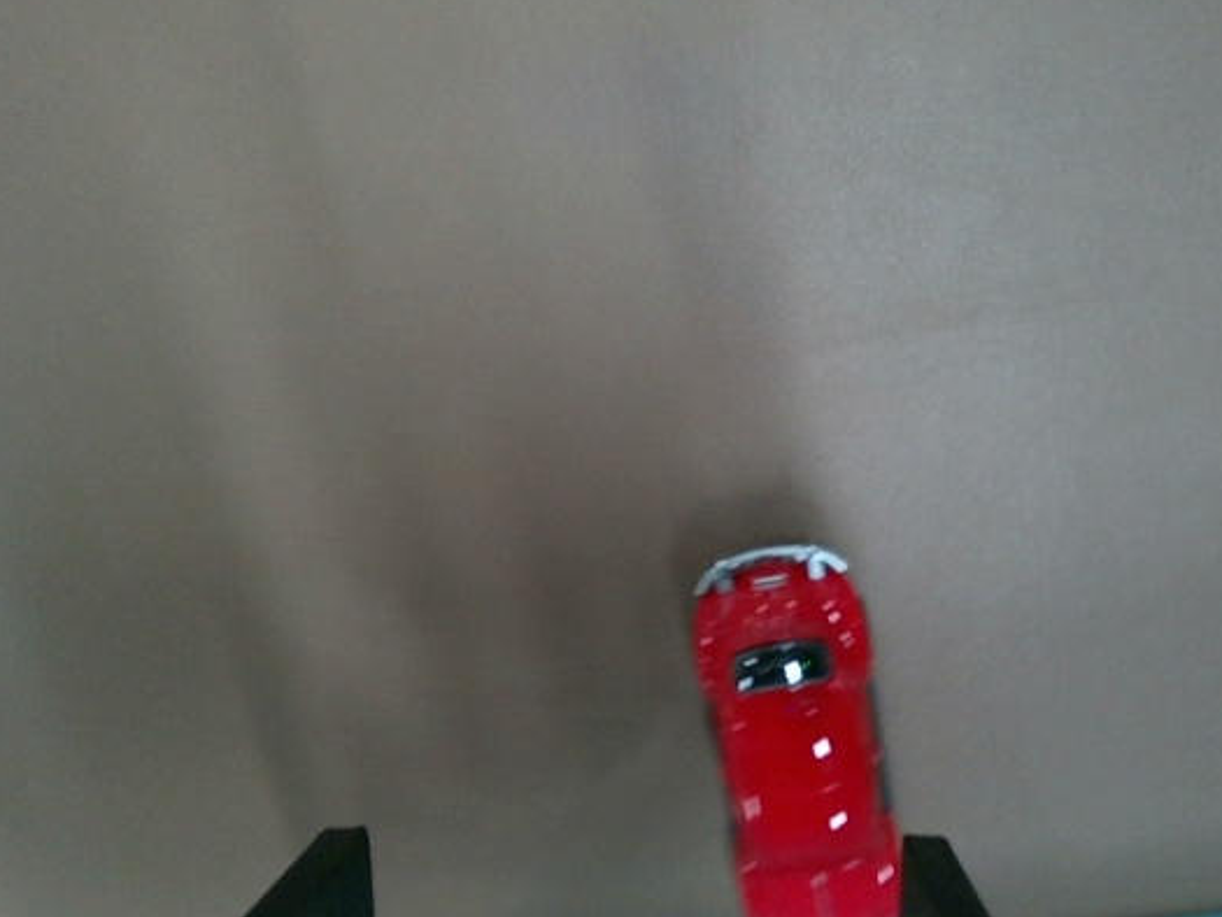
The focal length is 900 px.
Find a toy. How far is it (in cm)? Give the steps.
Location: (783, 652)
Edges: (722, 759), (878, 736)
Size in pixels = sqrt((878 - 722)^2 + (759 - 736)^2) = 158 px
True size: about 4.0 cm
Distance = focal length * true size / size in pixels = 900 * 4.0 / 158 = 22.8 cm
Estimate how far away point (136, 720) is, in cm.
26.6
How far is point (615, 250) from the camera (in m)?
0.229
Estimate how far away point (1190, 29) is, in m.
0.210
